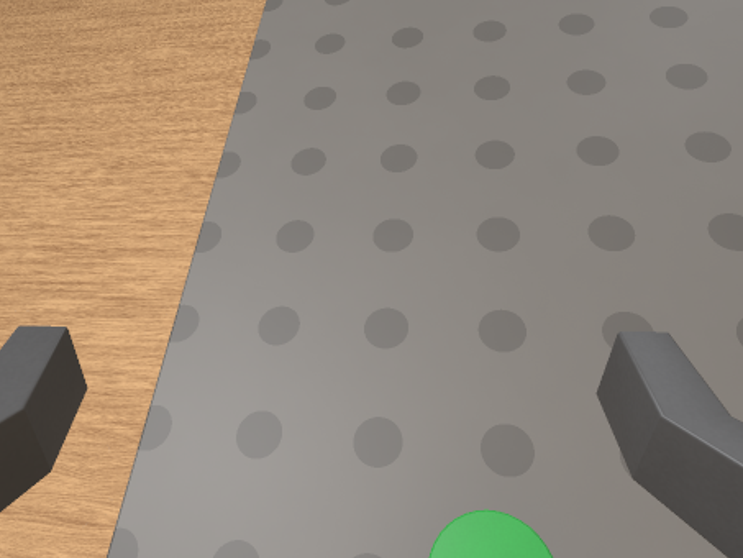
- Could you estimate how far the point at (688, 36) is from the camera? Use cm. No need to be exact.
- Approximately 35 cm.
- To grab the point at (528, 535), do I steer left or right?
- Right!
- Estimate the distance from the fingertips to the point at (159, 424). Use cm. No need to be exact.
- roughly 19 cm
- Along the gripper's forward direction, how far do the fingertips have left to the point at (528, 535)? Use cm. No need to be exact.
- About 2 cm, forward only.
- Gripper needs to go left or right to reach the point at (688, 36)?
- Easy: right.
